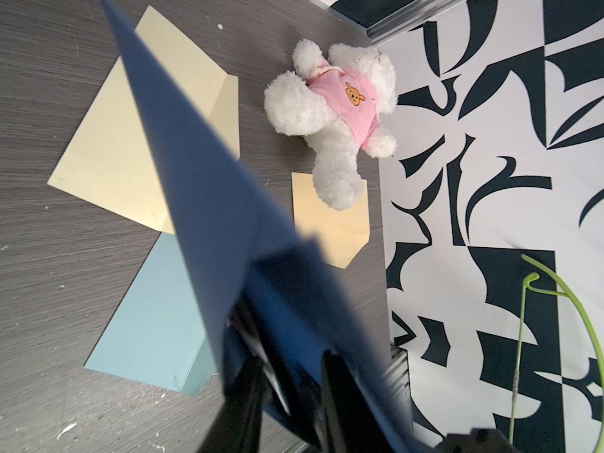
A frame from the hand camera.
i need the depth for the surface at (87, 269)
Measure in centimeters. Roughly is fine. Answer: 27 cm
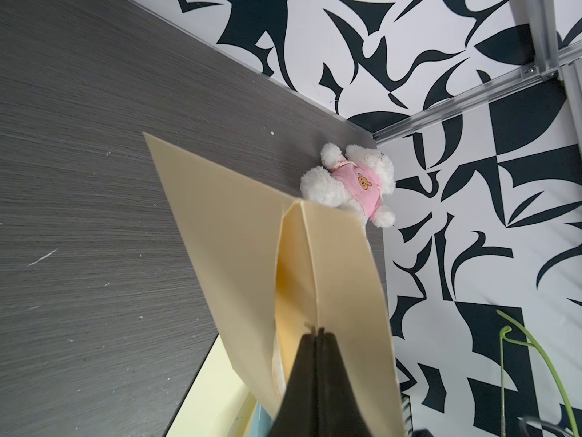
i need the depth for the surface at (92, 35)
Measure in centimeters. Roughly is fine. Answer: 33 cm
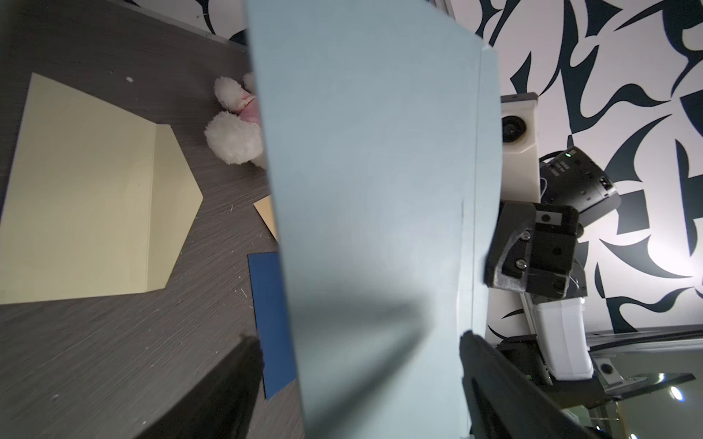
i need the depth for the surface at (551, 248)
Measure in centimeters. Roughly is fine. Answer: 19 cm
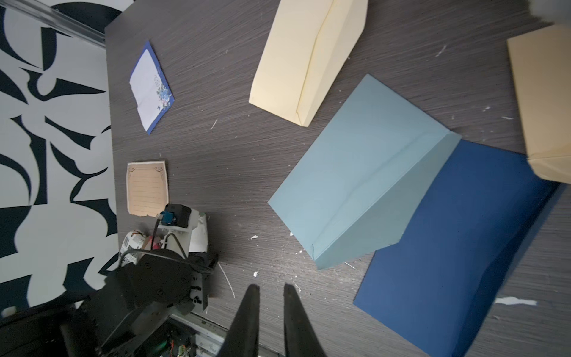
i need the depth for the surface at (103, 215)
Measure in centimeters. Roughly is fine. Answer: 62 cm
